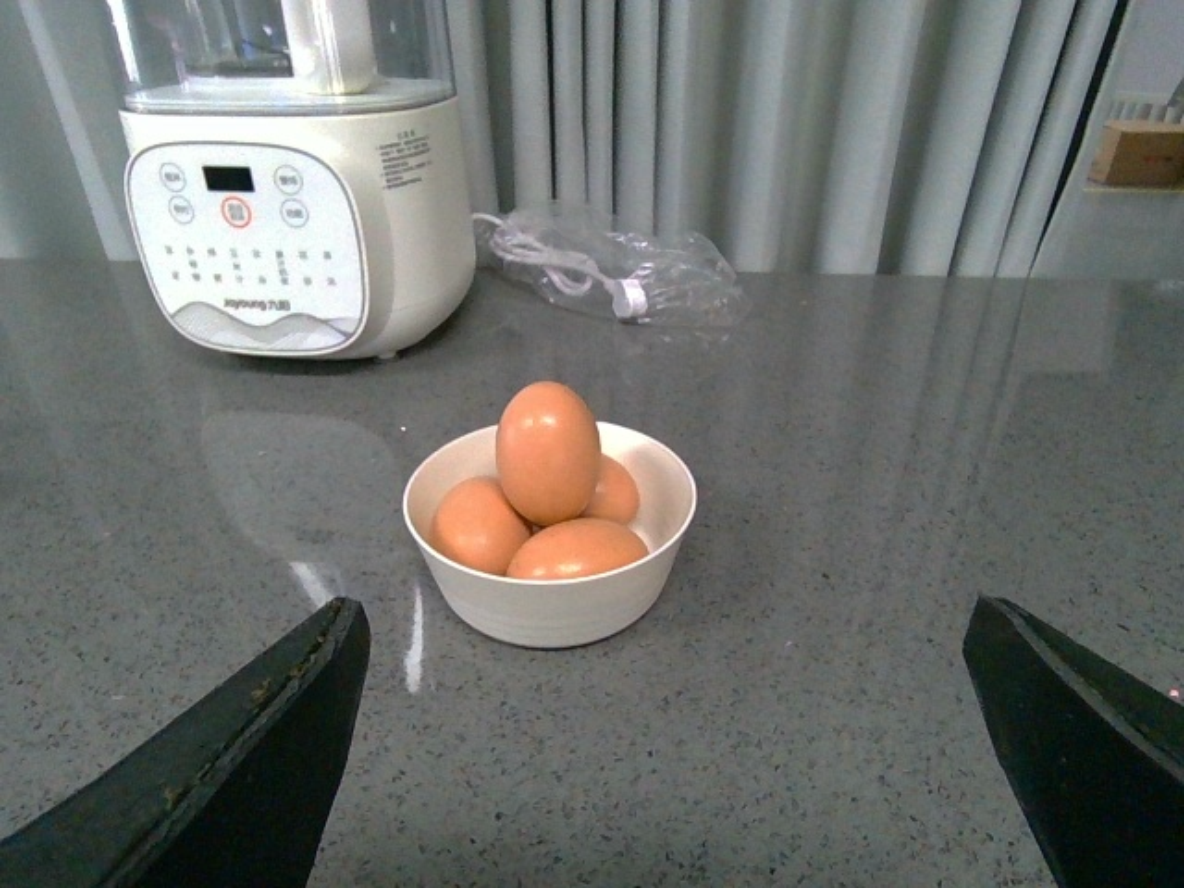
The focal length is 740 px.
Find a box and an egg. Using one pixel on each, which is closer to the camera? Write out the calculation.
Box: pixel (1140, 152), depth ≈ 67.8 cm
Egg: pixel (548, 435), depth ≈ 28.3 cm
Depths: 28.3 < 67.8
Closer: egg
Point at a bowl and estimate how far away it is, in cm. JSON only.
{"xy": [589, 609], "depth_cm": 27.0}
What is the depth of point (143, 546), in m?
0.343
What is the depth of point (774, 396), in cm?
48.3
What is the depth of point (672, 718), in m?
0.260
